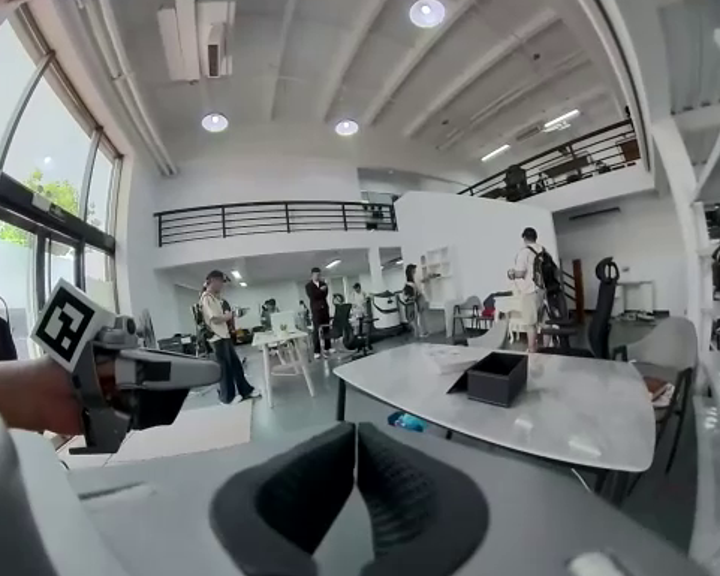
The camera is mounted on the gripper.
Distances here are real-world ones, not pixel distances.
The straight-line distance between point 241,160 and point 494,204 is 5.8 m.
Taking depth into account, point 479,311 and point 395,124 are 6.2 m apart.
From where the picture was taken, point 479,311 is about 4.1 m away.
The depth of point 298,219 is 5.5 m.
From the lens, point 506,162 is about 6.9 m away.
